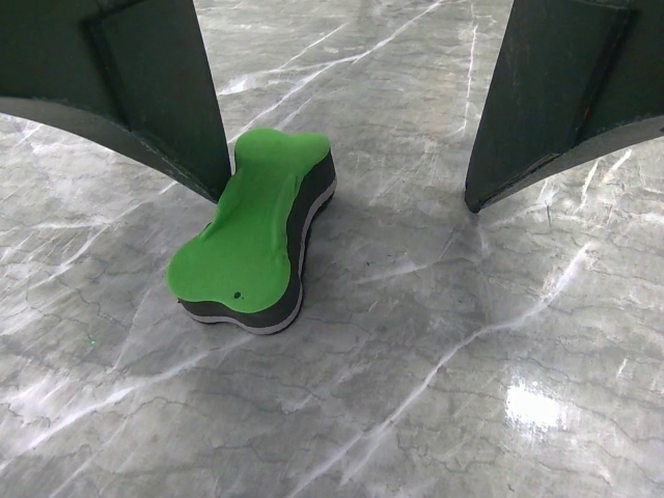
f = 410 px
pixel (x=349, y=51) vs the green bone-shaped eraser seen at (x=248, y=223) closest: green bone-shaped eraser seen at (x=248, y=223)
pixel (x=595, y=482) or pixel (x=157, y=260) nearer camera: pixel (x=595, y=482)
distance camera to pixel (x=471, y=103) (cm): 19
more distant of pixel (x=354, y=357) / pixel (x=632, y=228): pixel (x=632, y=228)
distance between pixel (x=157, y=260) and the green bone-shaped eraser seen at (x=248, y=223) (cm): 4
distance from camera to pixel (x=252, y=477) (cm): 10
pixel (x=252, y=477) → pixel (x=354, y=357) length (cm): 4
